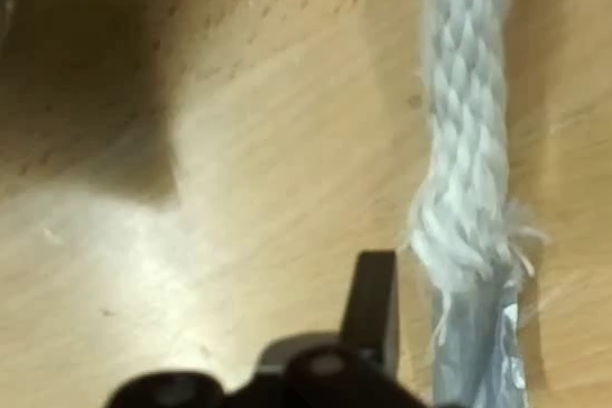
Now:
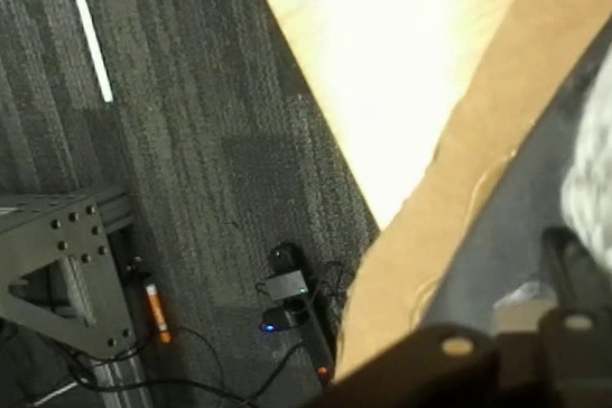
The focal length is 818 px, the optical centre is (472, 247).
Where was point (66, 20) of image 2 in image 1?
out of view
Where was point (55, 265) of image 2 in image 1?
out of view
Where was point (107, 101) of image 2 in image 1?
out of view
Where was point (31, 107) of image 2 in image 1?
out of view
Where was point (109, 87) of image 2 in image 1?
out of view
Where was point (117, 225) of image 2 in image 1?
out of view
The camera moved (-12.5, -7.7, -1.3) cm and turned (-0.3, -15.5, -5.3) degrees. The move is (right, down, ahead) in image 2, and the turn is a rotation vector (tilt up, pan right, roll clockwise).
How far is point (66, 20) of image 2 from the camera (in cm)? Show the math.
In image 1: out of view, so can't triangulate
Depth ≈ 136.8 cm
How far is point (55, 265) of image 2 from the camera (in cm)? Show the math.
In image 1: out of view, so can't triangulate
Depth ≈ 138.2 cm
